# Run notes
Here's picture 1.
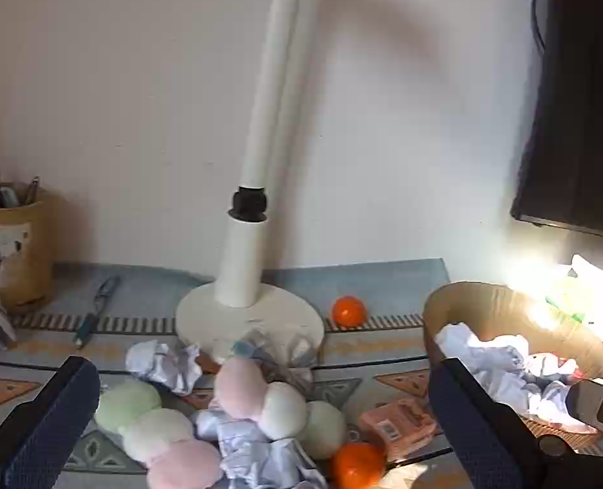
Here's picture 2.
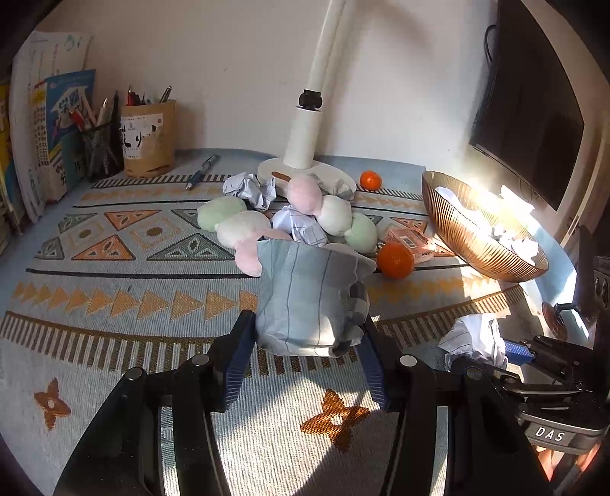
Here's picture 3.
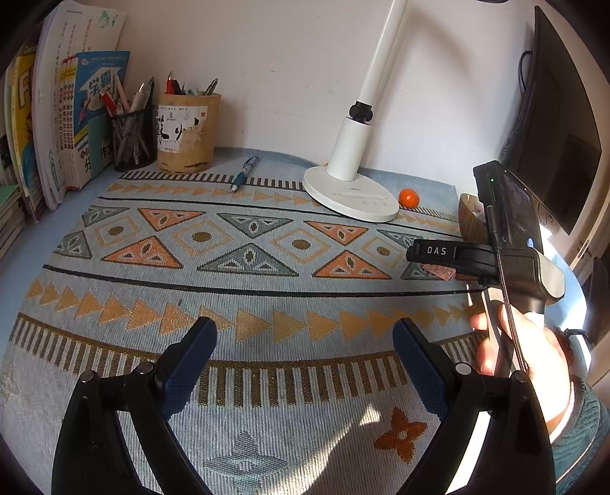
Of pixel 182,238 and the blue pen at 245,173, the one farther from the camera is the blue pen at 245,173.
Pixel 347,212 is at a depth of 29.8 cm.
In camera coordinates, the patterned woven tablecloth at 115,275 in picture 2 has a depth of 16.0 cm.
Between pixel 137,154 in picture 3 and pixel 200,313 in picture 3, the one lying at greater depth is pixel 137,154 in picture 3.
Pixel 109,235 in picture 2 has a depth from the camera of 19.3 cm.
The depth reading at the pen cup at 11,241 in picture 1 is 31.0 cm.
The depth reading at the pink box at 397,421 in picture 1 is 30.5 cm.
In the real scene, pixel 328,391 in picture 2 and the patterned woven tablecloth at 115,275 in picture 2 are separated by 20.0 cm, point to point.
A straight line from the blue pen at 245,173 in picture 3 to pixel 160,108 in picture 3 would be 16.8 cm long.
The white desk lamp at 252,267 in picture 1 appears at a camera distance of 41.8 cm.
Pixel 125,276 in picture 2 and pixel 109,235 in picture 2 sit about 7.5 cm from each other.
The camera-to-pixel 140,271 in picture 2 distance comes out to 17.1 cm.
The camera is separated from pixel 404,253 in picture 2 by 21.5 cm.
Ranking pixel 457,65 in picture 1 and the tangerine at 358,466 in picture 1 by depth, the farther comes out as pixel 457,65 in picture 1.
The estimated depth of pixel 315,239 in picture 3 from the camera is 25.4 cm.
